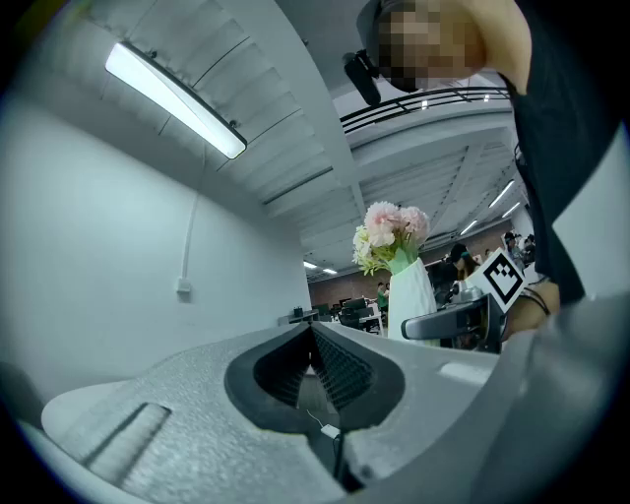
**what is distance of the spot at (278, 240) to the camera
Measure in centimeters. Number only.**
214.4

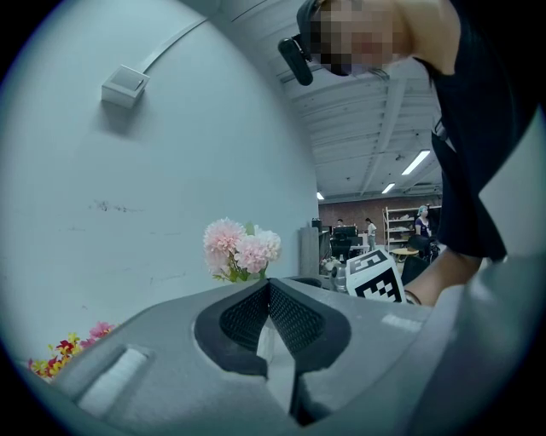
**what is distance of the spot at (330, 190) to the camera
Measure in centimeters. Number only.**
381.2

